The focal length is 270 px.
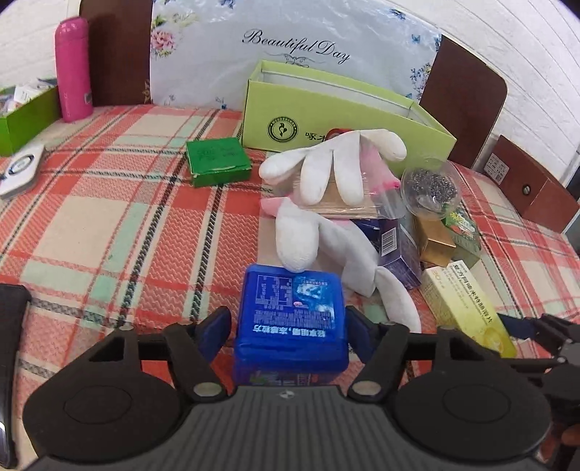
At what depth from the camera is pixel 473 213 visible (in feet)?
1.173

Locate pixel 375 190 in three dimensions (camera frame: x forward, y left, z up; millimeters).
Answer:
(245, -85, 52)

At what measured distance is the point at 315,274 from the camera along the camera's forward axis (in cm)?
14.0

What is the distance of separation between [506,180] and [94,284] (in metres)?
0.719

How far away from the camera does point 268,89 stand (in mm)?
258

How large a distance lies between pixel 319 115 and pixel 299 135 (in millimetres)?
35

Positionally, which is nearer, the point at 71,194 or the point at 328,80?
the point at 71,194

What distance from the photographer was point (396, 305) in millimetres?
178

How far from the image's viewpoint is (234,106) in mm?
419

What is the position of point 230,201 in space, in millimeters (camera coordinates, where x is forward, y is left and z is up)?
(250, 53, 41)

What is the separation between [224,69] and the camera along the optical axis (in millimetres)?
365

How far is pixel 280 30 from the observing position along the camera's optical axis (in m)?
0.322

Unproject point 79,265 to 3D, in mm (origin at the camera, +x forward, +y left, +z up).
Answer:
(167, 164, -16)

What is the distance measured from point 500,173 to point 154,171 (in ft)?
2.211

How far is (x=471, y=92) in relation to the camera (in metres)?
0.377

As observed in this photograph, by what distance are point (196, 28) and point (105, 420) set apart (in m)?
0.472

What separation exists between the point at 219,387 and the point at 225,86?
456 mm

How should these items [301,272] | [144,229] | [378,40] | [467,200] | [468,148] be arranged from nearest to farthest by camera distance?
[301,272] → [144,229] → [378,40] → [467,200] → [468,148]

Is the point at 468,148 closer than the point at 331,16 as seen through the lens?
No

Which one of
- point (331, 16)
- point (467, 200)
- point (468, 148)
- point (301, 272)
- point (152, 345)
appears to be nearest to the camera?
point (152, 345)

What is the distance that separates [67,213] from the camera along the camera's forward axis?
0.194m

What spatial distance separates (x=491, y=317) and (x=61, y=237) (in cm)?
39.6

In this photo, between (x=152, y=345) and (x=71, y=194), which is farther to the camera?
(x=71, y=194)
